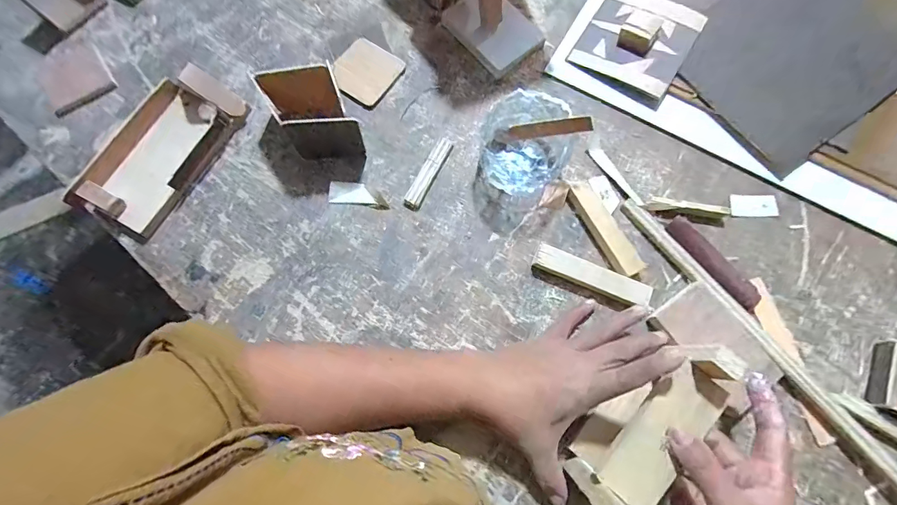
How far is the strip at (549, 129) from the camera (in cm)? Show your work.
Opposite edges: (505, 133), (592, 122)
True span ≈ 8.5 cm
Apparent span = √((592 − 505)² + (133 − 122)²) = 88 px
Focal length ≈ 410 px
Depth = focal length × true span ÷ apparent span = 410 × 8.5 ÷ 88 = 39.6 cm
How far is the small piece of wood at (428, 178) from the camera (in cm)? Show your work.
Opposite edges: (447, 138), (408, 208)
True span ≈ 8.3 cm
Apparent span = √((447 − 408)² + (208 − 138)²) = 80 px
Depth = focal length × true span ÷ apparent span = 410 × 8.3 ÷ 80 = 42.5 cm
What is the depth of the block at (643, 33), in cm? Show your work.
Opposite edges: (649, 12), (630, 52)
True span ≈ 4.8 cm
Apparent span = √((649 − 630)² + (52 − 12)²) = 44 px
Depth = focal length × true span ÷ apparent span = 410 × 4.8 ÷ 44 = 44.7 cm
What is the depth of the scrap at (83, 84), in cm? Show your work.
Opposite edges: (44, 92), (104, 60)
True span ≈ 7.4 cm
Apparent span = √((104 − 44)² + (92 − 60)²) = 68 px
Depth = focal length × true span ÷ apparent span = 410 × 7.4 ÷ 68 = 44.6 cm
